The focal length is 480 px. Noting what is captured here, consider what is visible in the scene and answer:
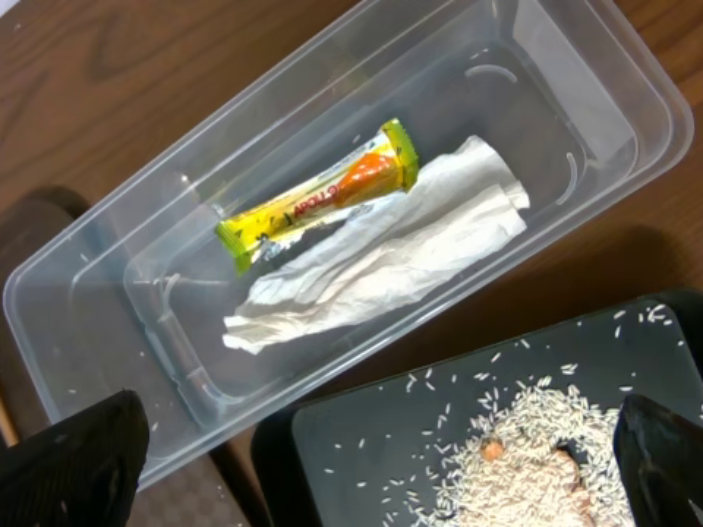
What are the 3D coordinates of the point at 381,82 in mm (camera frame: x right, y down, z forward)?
(20, -116, 304)

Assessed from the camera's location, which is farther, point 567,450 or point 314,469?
point 314,469

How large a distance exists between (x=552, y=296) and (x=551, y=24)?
0.151m

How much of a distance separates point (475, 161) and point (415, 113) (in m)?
0.055

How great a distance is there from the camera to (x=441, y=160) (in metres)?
0.281

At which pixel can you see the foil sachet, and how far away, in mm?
[321,198], 293 mm

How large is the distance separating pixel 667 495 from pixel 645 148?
162 millimetres

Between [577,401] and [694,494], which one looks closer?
[694,494]

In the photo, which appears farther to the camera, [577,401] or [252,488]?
[252,488]

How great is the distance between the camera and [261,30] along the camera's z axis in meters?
0.338

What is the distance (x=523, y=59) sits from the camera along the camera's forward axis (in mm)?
282

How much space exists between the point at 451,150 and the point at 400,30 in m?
0.082

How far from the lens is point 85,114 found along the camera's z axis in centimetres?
37.7

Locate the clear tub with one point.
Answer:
[614,73]

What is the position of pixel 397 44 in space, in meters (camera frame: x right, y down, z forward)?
(0.030, -0.138, 0.297)

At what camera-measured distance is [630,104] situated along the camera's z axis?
19.7cm

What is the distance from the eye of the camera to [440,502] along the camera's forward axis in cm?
29.5

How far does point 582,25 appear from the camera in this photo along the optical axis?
0.653 ft

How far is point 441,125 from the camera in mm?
298
